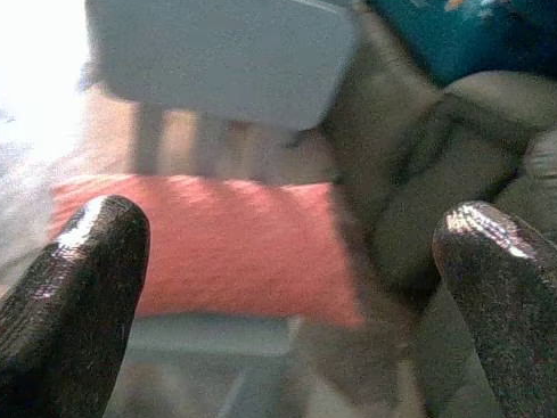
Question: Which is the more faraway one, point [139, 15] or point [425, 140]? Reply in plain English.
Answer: Of the pair point [139, 15] and point [425, 140], the one farther out is point [425, 140].

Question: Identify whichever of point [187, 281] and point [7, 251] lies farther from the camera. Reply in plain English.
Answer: As for point [187, 281] and point [7, 251], the farther away is point [7, 251].

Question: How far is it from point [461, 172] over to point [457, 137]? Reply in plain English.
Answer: The direct distance between point [461, 172] and point [457, 137] works out to 6.7 cm.

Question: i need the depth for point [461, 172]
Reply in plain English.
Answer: Relative to the camera, point [461, 172] sits at a depth of 85.7 cm.

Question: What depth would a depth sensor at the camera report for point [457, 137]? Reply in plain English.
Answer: The distance between the camera and point [457, 137] comes out to 86.4 cm.

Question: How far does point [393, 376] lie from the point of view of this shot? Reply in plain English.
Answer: The depth of point [393, 376] is 97.2 cm.

